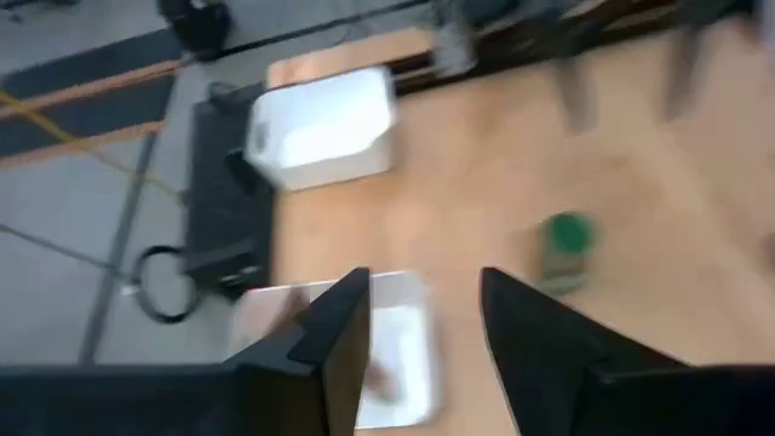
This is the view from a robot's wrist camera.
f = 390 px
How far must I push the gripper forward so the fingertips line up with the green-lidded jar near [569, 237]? About 8.9 in.
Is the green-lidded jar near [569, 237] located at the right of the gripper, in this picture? Yep
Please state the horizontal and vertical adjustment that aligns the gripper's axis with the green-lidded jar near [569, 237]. Right 5.8 in / down 3.0 in.
